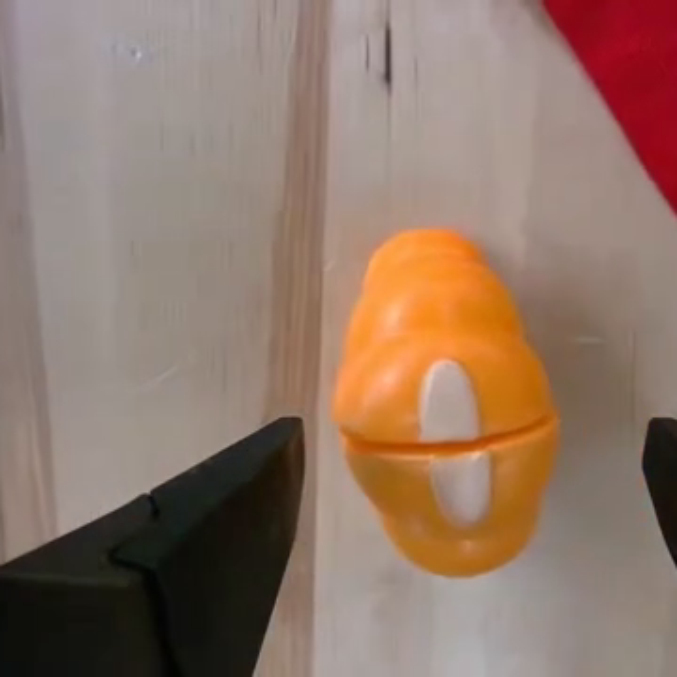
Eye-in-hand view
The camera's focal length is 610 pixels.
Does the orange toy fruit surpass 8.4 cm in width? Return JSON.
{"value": false}
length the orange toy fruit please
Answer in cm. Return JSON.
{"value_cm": 6}
